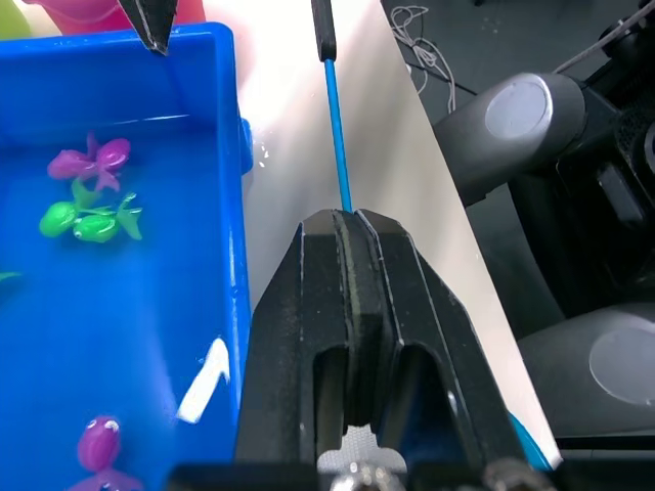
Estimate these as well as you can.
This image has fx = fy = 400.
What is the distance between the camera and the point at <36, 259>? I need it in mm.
225 mm

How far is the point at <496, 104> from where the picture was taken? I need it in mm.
398 mm

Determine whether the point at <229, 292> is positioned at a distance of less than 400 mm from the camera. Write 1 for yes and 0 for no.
1

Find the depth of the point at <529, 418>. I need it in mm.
201 mm

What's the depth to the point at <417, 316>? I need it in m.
0.060 m

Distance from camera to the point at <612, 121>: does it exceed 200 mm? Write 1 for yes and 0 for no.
1

